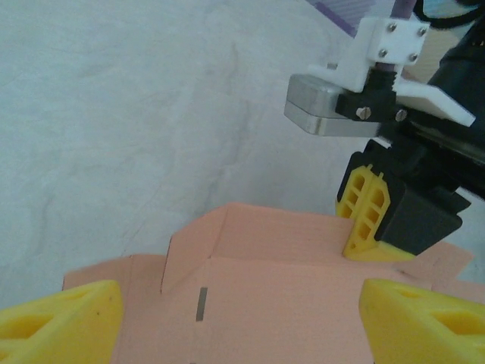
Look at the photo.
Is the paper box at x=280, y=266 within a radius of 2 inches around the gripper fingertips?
no
